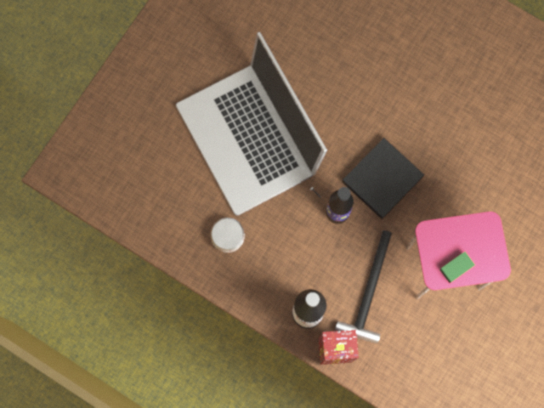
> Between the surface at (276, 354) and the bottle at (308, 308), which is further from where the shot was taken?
the surface at (276, 354)
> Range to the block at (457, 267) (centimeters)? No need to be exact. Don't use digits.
two hundred thirty-eight centimetres
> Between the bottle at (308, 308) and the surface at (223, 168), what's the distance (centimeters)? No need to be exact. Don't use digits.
forty-nine centimetres
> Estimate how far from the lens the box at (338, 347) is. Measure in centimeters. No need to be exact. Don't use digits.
two hundred forty-six centimetres
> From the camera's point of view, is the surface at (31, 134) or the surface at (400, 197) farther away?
the surface at (31, 134)
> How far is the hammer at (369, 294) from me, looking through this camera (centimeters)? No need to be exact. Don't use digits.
two hundred sixty-five centimetres
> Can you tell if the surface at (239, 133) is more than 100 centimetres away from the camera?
yes
